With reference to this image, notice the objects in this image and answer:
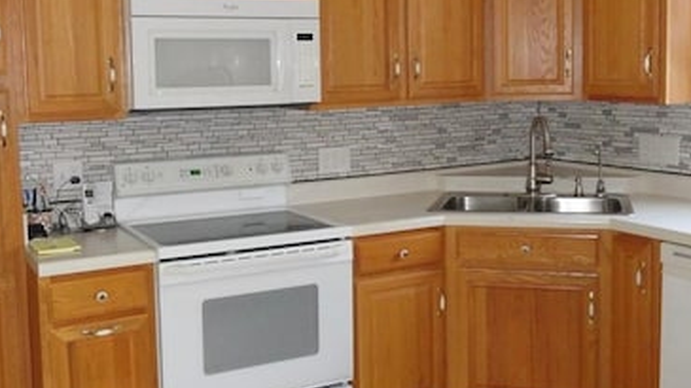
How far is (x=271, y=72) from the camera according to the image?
3.08 m

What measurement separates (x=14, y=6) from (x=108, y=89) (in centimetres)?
42

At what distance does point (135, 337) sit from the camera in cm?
276

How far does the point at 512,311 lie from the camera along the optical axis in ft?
10.8

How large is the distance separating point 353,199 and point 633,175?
50.1 inches

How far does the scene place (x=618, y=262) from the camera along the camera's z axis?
3.09 meters

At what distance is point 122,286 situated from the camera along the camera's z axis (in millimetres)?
2721

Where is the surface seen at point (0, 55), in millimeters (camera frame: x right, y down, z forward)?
(-1154, -463, 2667)

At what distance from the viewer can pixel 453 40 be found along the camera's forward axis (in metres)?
3.53

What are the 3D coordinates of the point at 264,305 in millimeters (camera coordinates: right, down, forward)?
(-291, 397, 2916)

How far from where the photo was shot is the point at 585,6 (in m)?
3.47

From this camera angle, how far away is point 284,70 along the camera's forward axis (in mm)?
3097

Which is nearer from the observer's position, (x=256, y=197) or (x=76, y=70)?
(x=76, y=70)

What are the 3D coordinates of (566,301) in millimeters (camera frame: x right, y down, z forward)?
(865, 419, 3218)

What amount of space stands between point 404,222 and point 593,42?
1162 mm

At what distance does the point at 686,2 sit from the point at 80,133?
2443 mm

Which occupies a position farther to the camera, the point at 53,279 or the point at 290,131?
the point at 290,131

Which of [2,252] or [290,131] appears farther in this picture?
[290,131]

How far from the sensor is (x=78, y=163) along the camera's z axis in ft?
10.2

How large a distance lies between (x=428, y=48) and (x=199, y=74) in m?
1.06

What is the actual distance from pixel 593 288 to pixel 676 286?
1.20 ft
